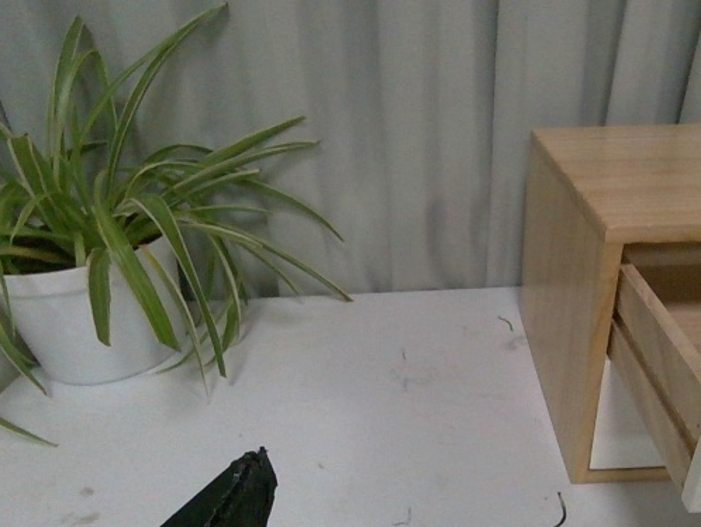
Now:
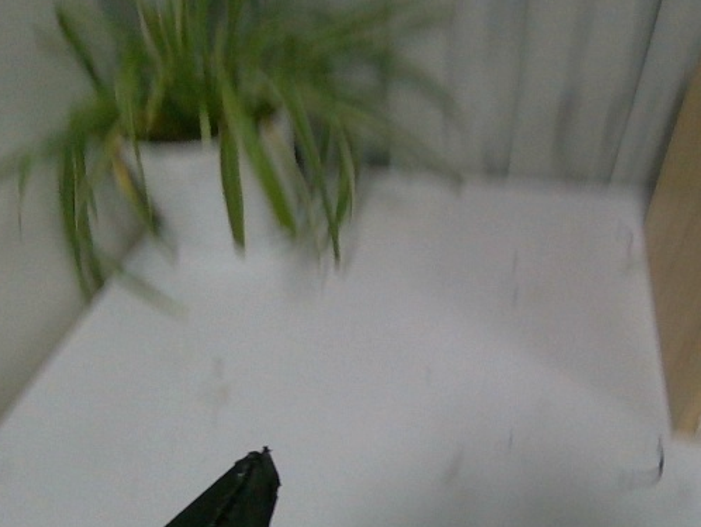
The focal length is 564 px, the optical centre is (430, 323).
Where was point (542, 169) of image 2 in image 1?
[421, 277]
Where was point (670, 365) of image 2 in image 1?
[556, 418]
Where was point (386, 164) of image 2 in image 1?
[275, 294]
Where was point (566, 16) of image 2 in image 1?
[416, 140]
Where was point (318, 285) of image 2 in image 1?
[204, 400]
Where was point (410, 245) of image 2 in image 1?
[299, 355]
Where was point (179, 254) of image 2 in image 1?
[53, 388]
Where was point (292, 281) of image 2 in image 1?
[176, 399]
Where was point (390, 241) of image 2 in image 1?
[279, 354]
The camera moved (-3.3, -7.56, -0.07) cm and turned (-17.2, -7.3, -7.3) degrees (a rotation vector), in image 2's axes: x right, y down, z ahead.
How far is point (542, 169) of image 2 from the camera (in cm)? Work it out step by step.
Match in image 1: (421, 277)
Lens distortion: small
Corrected for the turn = (421, 277) rotated by (17.2, 7.3, 7.3) degrees = (513, 100)
Shift in y = 100 - 169 = -69 px
Pixels from centre = 100 - 323 = -223 px
Depth = (focal length × move down - pixels from centre × move ahead) / shift = (564 × (-7.56) - (-223) × (-0.07)) / (-69) = (-4263.84 - 15.61) / (-69) = -4279.45 / (-69) = 62.0 cm
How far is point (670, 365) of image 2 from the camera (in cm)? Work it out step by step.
Match in image 1: (556, 418)
Lens distortion: small
Corrected for the turn = (556, 418) rotated by (17.2, 7.3, 7.3) degrees = (630, 268)
Shift in y = 268 - 365 = -97 px
Pixels from centre = 268 - 323 = -55 px
Depth = (focal length × move down - pixels from centre × move ahead) / shift = (564 × (-7.56) - (-55) × (-0.07)) / (-97) = (-4263.84 - 3.85) / (-97) = -4267.69 / (-97) = 44.0 cm
